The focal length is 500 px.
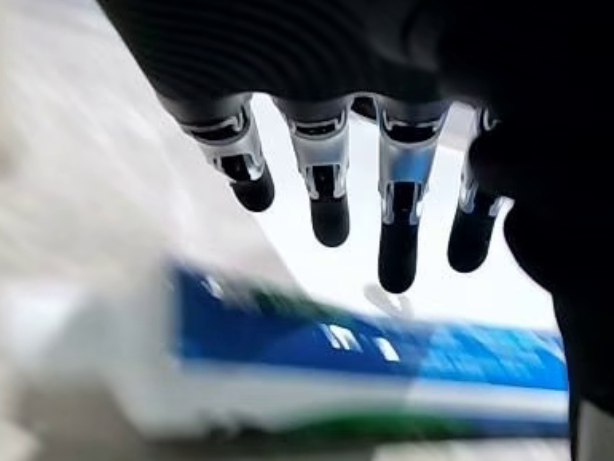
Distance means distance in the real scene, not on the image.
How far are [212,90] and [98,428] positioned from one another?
107 millimetres

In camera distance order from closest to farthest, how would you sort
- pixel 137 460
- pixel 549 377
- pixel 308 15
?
pixel 308 15 < pixel 137 460 < pixel 549 377

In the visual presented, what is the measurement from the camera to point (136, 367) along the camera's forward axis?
165 mm

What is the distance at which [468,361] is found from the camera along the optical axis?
0.195 meters

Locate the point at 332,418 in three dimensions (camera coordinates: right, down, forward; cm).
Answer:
(0.8, 6.6, 16.7)

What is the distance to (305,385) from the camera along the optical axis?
16.6cm

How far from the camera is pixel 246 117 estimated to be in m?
0.127

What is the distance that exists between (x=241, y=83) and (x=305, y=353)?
0.348ft

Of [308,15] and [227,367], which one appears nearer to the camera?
[308,15]

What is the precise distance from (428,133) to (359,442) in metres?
0.111

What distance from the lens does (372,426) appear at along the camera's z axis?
0.562 ft

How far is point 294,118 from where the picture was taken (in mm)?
126

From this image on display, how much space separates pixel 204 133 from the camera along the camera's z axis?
12.2 cm

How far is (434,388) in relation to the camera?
18.1cm

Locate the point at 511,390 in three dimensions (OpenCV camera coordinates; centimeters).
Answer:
(8.4, 6.6, 19.2)

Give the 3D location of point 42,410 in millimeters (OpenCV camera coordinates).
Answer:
(-75, 52, 148)

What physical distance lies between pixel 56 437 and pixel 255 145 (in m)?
0.098

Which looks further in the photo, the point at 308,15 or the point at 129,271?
the point at 129,271

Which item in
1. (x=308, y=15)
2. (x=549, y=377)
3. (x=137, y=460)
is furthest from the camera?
(x=549, y=377)

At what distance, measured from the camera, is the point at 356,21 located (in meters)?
0.073

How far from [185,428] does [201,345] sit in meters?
0.026

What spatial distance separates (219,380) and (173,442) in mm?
22
